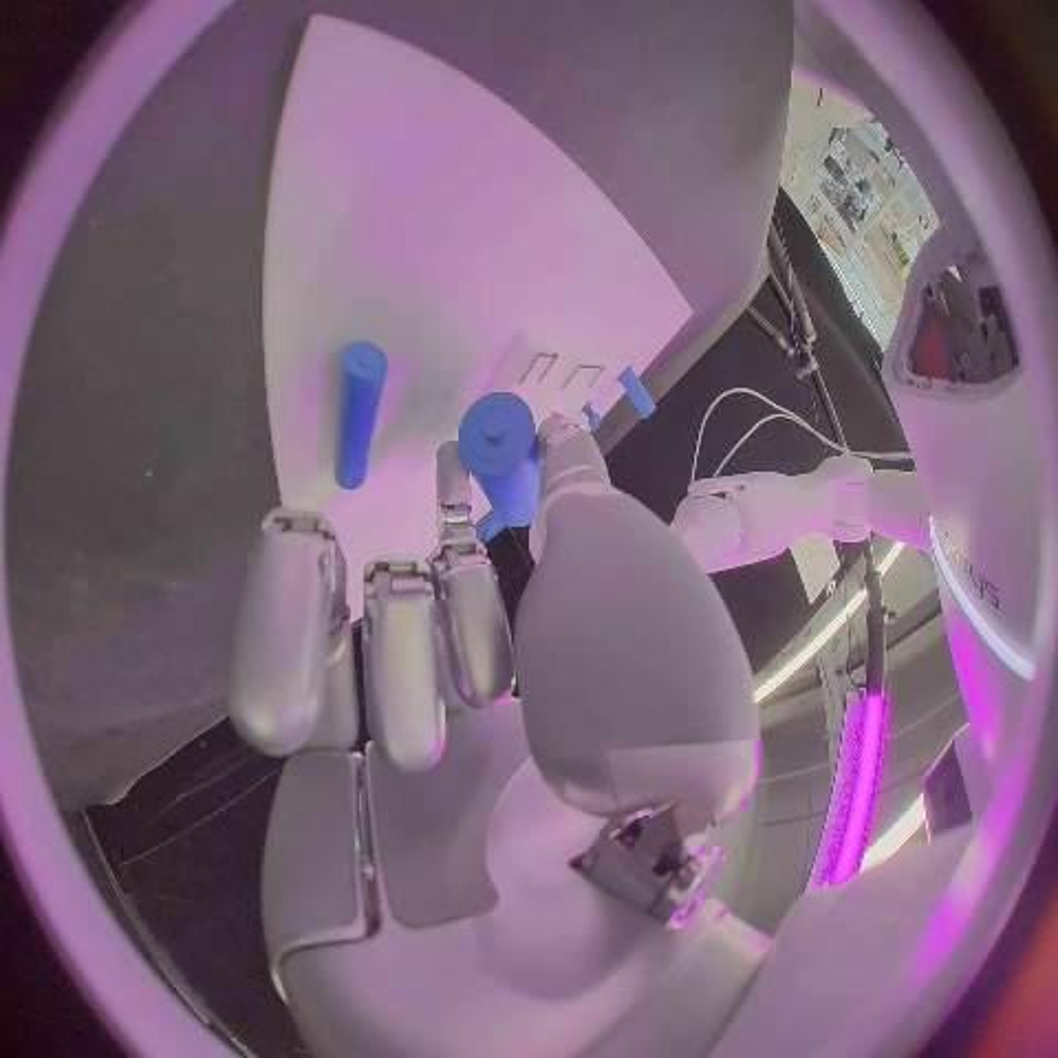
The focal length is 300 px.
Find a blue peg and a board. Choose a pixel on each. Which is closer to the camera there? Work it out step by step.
Blue peg: pixel (358, 413), depth ≈ 8.3 cm
Board: pixel (439, 201), depth ≈ 6.0 cm
Compare the depths: 6.0 < 8.3
Answer: board
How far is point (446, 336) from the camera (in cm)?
10.3
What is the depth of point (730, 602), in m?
0.924
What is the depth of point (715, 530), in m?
0.348
